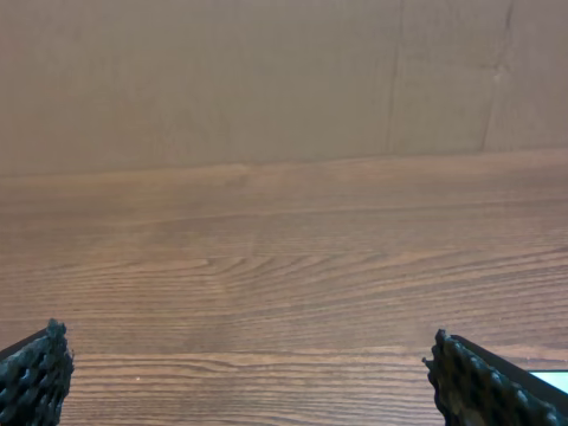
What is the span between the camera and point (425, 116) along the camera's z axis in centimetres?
59.3

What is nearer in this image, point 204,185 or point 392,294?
point 392,294

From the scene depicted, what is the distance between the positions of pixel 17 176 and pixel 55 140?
0.104 m

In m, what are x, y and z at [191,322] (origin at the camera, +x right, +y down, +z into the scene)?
(-0.080, 0.094, 0.324)

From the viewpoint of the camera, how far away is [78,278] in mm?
379

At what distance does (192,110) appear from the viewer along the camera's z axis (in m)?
0.576

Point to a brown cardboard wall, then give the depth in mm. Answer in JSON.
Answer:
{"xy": [228, 82], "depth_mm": 559}

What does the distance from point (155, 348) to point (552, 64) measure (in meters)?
0.631

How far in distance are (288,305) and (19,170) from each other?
54.9 centimetres

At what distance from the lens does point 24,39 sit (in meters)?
0.520

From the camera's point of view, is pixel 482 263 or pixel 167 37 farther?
pixel 167 37

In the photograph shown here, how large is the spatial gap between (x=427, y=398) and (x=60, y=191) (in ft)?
1.804

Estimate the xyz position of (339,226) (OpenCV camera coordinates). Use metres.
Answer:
(0.062, 0.016, 0.447)

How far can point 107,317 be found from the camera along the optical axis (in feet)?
1.088

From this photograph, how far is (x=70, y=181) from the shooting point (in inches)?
23.14

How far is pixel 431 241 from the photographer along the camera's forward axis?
0.416 metres

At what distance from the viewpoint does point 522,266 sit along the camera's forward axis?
0.377 metres

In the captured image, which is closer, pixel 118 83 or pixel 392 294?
pixel 392 294
